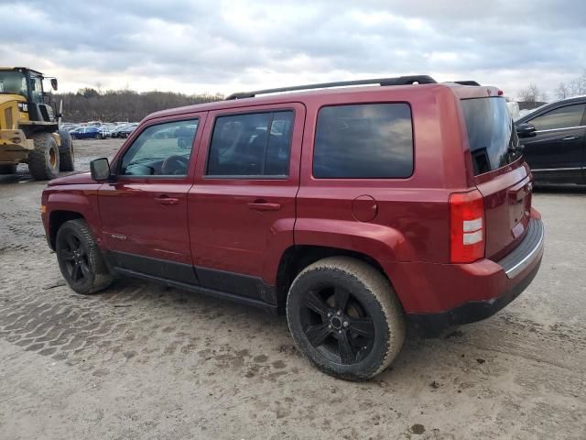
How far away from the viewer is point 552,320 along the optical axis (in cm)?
363

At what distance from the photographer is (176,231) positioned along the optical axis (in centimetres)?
376

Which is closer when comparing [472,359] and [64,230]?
[472,359]

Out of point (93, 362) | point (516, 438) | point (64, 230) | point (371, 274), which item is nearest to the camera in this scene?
point (516, 438)

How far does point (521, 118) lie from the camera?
8.81 metres

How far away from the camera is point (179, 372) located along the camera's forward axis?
3188 millimetres

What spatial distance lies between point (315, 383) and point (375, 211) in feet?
3.81

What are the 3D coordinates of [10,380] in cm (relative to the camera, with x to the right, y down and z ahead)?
(-187, 106, 318)

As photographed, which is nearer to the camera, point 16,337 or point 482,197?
point 482,197

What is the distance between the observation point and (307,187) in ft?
9.77

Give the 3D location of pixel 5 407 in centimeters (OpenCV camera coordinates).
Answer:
(-173, 113, 288)

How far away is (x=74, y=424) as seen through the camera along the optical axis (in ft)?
8.82

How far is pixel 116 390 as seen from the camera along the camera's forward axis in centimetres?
300

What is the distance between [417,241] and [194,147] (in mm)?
1901

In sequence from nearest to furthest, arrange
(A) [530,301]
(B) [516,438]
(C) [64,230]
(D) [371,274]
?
(B) [516,438], (D) [371,274], (A) [530,301], (C) [64,230]

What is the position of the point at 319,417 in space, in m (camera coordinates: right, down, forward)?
(0.14, 1.09, 2.66)

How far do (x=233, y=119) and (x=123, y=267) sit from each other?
1.85 meters

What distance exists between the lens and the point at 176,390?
117 inches

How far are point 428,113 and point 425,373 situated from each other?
161 cm

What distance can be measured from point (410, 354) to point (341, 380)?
0.57m

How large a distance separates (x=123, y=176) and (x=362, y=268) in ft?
7.91

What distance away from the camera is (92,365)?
3.32m

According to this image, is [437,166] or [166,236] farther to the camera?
[166,236]
